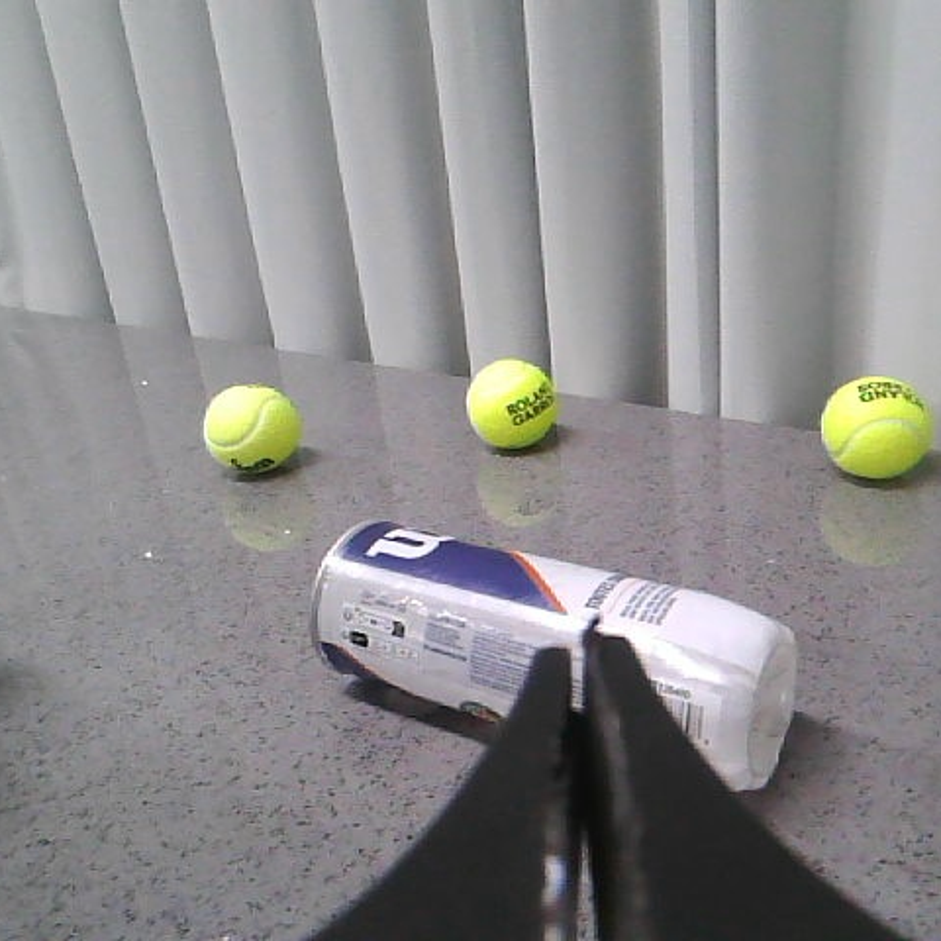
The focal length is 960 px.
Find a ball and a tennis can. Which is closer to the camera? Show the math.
Ball: at (875, 422), depth ~ 59.9 cm
Tennis can: at (436, 616), depth ~ 40.6 cm
Depths: 40.6 < 59.9
Closer to the camera: tennis can
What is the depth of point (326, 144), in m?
0.892
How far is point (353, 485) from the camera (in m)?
0.690
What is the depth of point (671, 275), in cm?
73.4
